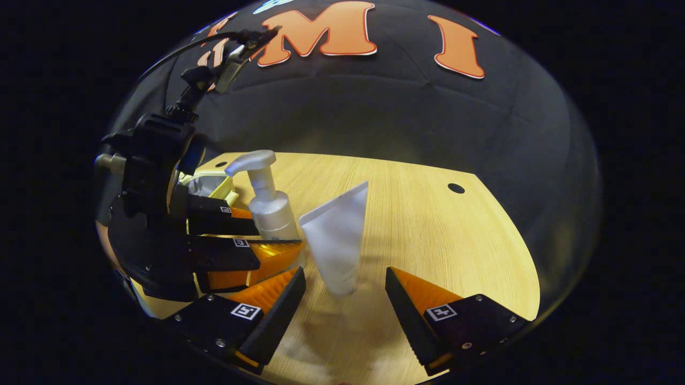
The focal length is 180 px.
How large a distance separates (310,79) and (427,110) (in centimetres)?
34.6

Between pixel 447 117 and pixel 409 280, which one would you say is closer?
pixel 409 280

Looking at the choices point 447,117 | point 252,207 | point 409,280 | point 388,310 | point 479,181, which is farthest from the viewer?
point 479,181

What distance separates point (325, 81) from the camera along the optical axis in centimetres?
36.9

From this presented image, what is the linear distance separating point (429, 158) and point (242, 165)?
1.762ft

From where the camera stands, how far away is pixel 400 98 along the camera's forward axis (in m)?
0.373

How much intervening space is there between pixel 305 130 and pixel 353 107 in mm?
179

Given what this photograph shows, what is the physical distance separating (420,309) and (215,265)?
14.5 cm

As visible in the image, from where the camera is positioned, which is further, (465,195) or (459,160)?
(459,160)

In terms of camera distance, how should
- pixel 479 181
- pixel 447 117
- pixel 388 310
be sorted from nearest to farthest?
pixel 388 310
pixel 447 117
pixel 479 181

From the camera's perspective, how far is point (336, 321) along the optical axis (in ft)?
0.522

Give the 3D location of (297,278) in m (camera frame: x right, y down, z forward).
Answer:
(-0.039, 0.077, 0.125)

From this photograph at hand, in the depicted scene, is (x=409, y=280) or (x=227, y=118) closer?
(x=409, y=280)

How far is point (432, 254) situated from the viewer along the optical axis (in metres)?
0.244

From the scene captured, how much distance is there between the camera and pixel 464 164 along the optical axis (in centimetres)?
47.3

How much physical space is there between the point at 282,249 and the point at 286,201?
0.056 metres

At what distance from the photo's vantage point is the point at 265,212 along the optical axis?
14.6 cm

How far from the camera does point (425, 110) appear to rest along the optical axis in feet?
1.246

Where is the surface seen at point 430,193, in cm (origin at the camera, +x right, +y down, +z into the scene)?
(21.9, -1.2, 39.1)

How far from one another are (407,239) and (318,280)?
167 mm

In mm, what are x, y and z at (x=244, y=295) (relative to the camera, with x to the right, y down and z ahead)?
(-67, 76, 84)

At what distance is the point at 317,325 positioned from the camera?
6.02 inches

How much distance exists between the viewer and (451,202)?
357mm
